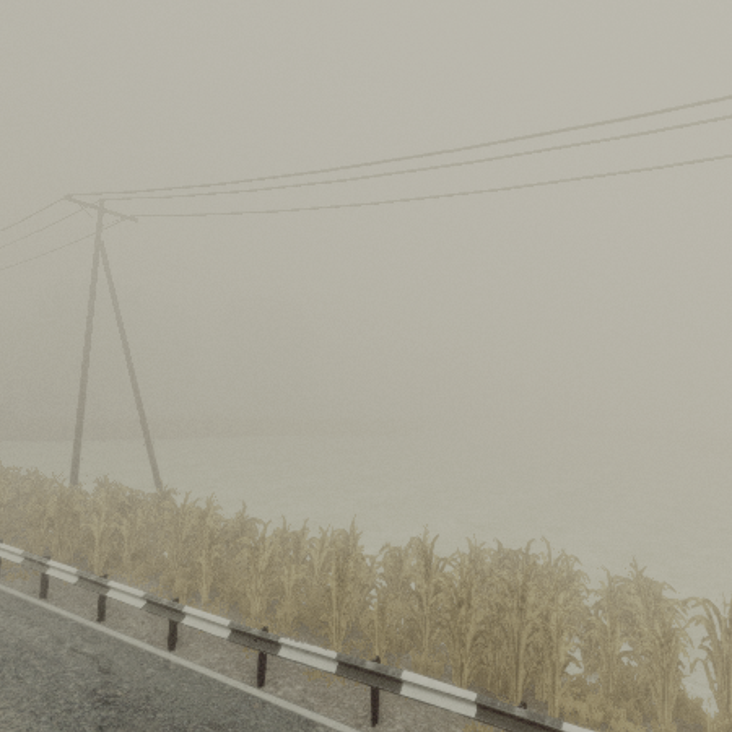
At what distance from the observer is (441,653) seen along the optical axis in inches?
366

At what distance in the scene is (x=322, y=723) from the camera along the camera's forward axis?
7.14m

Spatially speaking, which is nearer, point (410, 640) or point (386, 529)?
point (410, 640)

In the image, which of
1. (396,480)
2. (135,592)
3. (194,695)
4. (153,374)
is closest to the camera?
(194,695)

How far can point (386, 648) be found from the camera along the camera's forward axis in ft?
28.6

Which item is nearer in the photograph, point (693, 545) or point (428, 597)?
point (428, 597)

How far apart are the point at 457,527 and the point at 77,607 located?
47.2ft

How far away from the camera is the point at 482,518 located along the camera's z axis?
23.3 meters

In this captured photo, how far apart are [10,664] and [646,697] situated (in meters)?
10.1

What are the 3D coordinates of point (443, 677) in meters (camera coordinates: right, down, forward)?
(1.28, 5.17, 8.70)

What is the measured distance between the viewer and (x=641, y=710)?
8026 mm

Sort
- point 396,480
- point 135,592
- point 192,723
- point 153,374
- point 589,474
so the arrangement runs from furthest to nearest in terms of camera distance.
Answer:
point 153,374 > point 589,474 > point 396,480 > point 135,592 > point 192,723

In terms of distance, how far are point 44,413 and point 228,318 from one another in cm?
2683

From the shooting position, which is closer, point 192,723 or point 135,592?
point 192,723

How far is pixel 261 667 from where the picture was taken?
8.11 meters
